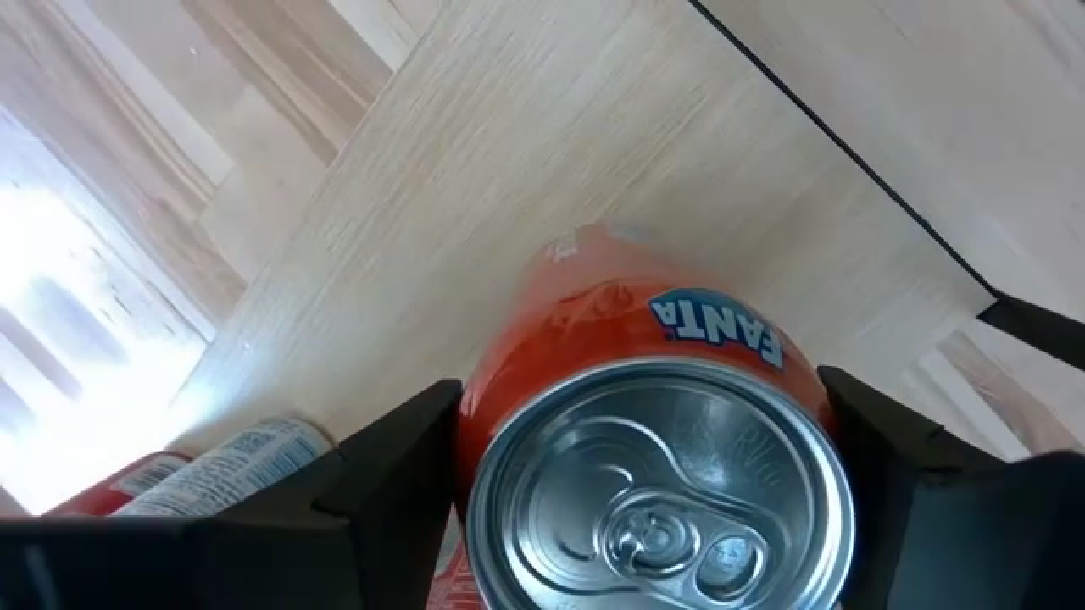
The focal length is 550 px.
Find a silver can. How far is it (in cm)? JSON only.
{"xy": [662, 493], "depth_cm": 7.5}
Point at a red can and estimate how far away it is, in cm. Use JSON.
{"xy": [114, 485], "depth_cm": 22.1}
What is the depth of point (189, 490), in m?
0.177
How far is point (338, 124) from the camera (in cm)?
24.5
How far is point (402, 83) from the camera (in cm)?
19.0
